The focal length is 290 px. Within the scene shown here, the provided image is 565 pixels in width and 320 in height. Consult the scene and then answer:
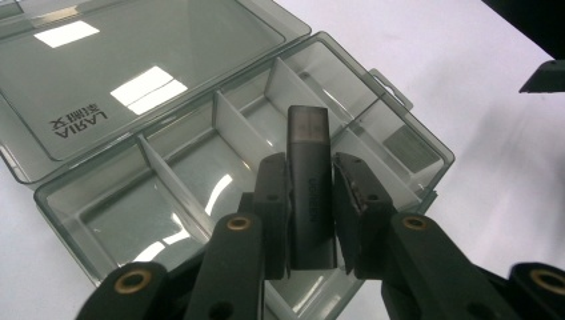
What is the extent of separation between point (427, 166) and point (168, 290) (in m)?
0.197

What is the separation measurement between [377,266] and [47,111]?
0.665ft

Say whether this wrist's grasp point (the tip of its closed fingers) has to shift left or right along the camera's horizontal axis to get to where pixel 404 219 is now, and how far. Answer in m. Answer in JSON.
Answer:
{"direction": "right", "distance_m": 0.020}

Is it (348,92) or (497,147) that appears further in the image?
(497,147)

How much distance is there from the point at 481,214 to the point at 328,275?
0.474 ft

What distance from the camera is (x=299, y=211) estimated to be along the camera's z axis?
0.301ft

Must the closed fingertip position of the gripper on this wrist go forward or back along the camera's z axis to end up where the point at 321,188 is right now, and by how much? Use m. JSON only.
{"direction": "back", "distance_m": 0.019}

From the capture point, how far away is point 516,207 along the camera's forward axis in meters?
0.243

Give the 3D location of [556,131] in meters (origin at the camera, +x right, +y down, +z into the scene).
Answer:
(0.290, -0.030, 0.302)

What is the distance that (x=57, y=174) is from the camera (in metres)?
0.125

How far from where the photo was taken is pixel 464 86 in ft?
0.958

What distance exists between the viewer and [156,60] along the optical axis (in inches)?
8.21

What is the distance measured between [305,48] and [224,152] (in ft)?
0.309

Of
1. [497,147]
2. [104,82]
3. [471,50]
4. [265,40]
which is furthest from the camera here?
[471,50]

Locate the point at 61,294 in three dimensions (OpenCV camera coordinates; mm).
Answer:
(-108, 66, 140)

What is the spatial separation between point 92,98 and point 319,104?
146mm

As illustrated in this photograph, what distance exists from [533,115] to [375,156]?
0.829 feet

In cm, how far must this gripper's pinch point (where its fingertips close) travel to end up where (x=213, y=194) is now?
8.7

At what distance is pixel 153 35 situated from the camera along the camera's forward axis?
217mm

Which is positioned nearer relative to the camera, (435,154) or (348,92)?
(435,154)

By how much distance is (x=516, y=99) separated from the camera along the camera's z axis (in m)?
0.306

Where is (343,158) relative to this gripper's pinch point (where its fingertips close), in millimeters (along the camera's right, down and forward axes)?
(10, -7, -17)

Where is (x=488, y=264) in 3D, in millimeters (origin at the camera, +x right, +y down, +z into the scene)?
(153, 78, 212)

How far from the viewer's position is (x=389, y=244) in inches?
2.78

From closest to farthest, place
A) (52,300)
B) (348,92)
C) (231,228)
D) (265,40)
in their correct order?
(231,228)
(52,300)
(348,92)
(265,40)

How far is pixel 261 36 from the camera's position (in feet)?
0.799

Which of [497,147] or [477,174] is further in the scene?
[497,147]
